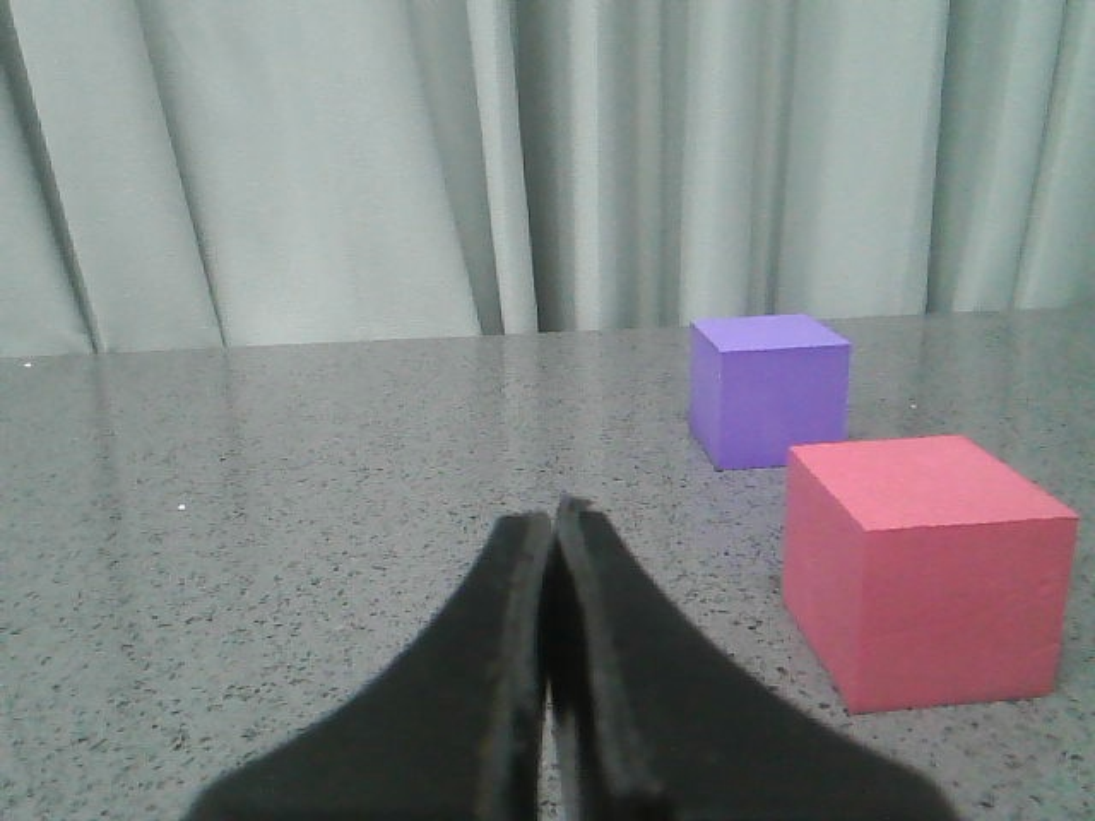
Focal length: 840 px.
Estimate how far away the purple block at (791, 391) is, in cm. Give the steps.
True size ≈ 7.7 cm
Endpoints: (692, 391), (847, 391)
Apparent size = 847 - 692 = 155 px
Distance from the camera = focal length · true size / apparent size = 840 · 7.7 / 155 = 41.7 cm
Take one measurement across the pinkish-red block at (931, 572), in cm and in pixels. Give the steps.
True size ≈ 8.1 cm
Endpoints: (923, 439), (939, 703)
Apparent size = √((939 - 923)² + (703 - 439)²) = 264 px
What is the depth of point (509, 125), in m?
0.611
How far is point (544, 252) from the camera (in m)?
0.665
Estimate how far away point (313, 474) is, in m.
0.417
